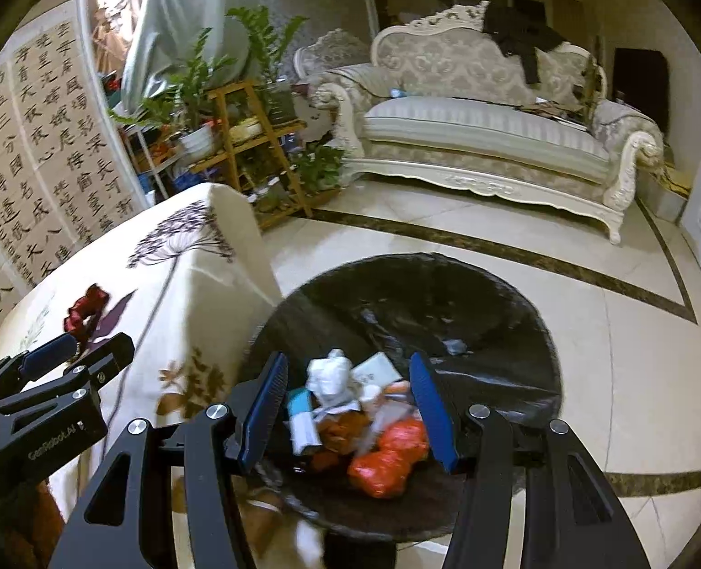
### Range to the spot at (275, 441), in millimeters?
209 mm

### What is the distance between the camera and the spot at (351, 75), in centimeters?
119.1 cm

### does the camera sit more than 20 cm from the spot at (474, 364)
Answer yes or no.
yes

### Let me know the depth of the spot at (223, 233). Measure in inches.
13.0 in

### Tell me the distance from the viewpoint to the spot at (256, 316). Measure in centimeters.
29.0 cm

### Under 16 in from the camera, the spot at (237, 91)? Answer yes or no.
no

